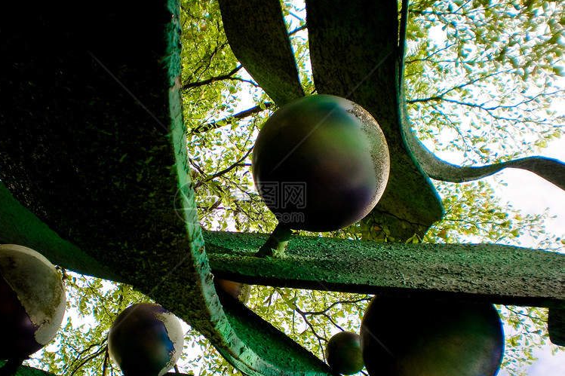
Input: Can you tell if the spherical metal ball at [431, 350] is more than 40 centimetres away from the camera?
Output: yes
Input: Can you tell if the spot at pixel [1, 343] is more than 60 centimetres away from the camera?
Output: yes
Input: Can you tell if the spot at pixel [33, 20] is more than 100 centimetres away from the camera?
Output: no
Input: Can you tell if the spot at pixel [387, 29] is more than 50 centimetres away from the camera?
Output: yes
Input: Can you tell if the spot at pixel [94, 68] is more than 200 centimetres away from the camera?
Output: no
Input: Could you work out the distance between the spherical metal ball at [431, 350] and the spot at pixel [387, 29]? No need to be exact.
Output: ~0.72 metres
